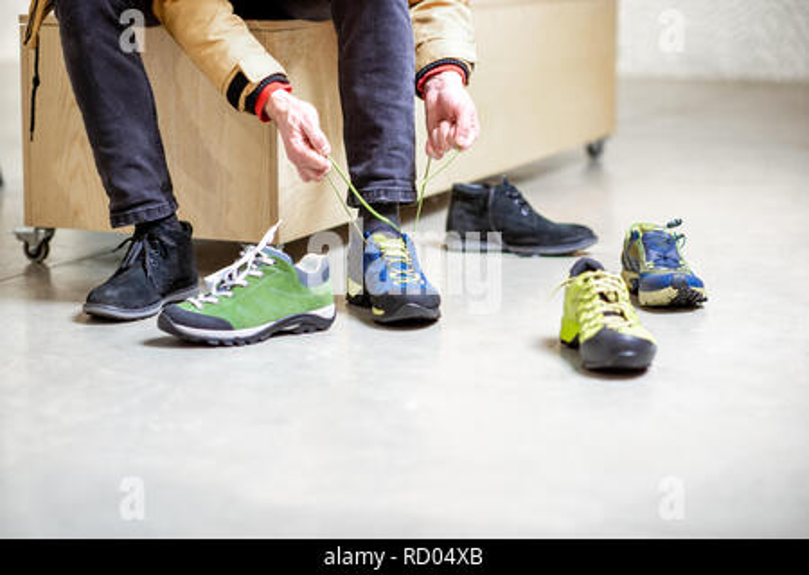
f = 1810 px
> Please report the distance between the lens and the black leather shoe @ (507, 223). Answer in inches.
Roughly 134.9 inches
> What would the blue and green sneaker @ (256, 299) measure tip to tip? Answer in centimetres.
Roughly 27.7 centimetres
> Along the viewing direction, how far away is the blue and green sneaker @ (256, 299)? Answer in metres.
Roughly 2.814 metres
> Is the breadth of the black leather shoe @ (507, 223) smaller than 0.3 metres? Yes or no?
Yes
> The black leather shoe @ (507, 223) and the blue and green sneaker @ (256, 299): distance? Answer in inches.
Roughly 29.9 inches
